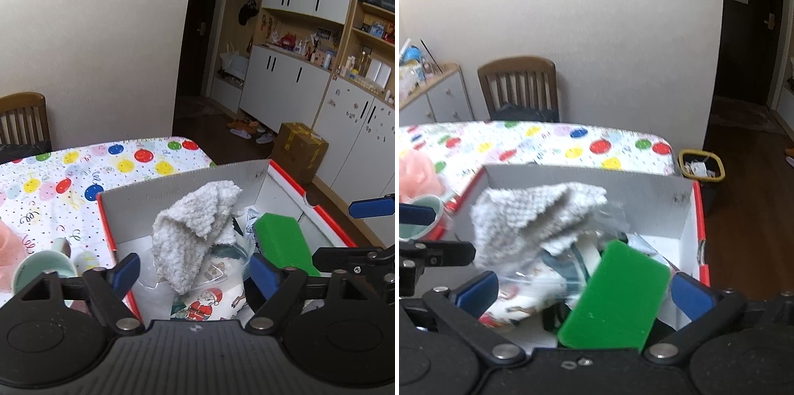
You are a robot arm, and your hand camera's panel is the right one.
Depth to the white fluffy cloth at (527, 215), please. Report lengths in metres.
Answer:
0.241 metres
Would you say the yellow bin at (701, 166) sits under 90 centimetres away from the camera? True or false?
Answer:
false
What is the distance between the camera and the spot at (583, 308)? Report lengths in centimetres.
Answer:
20.0 centimetres
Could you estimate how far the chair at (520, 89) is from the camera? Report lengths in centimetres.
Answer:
119.7 centimetres
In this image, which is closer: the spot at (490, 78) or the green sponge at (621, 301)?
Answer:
the green sponge at (621, 301)
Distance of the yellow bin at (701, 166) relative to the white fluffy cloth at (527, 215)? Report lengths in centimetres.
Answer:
116.4 centimetres
